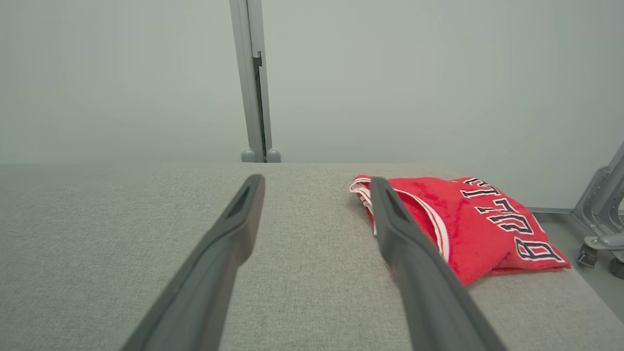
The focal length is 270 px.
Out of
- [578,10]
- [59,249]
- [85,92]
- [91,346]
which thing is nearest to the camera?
[91,346]

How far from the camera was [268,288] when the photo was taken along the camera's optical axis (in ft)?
0.823

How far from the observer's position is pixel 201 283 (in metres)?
0.065

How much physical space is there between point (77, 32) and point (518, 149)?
1151 mm

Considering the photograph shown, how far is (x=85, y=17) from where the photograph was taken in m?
0.578

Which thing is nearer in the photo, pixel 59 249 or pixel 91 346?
pixel 91 346

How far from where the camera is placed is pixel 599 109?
0.634m

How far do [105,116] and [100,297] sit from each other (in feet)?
2.109

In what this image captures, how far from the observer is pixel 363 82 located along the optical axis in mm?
632

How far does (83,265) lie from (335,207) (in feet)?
0.913

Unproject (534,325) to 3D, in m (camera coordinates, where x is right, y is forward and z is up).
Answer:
(0.198, 0.226, -0.134)

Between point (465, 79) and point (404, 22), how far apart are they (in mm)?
205

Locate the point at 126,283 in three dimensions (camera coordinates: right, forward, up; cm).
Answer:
(-17.5, 25.3, -10.2)

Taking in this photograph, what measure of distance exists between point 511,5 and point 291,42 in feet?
1.576

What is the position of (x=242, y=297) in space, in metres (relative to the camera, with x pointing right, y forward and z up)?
(-0.063, 0.244, -0.110)

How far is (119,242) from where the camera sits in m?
0.296

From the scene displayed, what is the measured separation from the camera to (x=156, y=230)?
0.311 meters

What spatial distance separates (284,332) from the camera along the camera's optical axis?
0.220 m

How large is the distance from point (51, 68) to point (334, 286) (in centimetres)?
85.5

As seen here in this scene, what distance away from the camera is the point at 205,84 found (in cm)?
65.0

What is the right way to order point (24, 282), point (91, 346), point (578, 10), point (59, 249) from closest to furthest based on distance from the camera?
point (91, 346)
point (24, 282)
point (59, 249)
point (578, 10)

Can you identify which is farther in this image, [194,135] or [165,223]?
[194,135]

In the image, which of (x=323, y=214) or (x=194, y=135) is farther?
(x=194, y=135)
